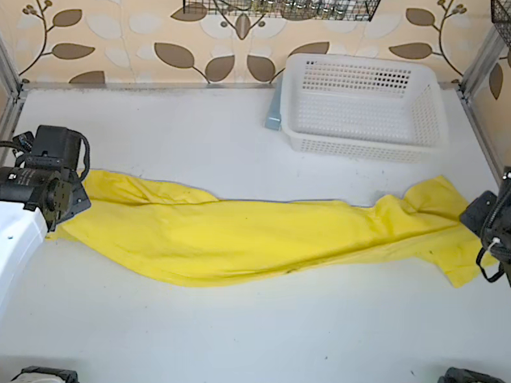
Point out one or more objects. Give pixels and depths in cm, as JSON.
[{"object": "white plastic perforated basket", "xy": [383, 111], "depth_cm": 118.0}]
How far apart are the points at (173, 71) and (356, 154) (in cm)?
49.9
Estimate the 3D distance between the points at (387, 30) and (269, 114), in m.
0.345
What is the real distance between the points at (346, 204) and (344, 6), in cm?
40.0
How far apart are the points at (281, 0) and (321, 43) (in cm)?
29.6
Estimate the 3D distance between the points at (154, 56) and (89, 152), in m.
0.580
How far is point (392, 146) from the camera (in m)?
1.010
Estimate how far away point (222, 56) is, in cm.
118.6
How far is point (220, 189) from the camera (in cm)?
102.0
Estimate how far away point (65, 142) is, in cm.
63.6
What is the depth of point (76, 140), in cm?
65.3
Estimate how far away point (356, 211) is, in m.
0.967
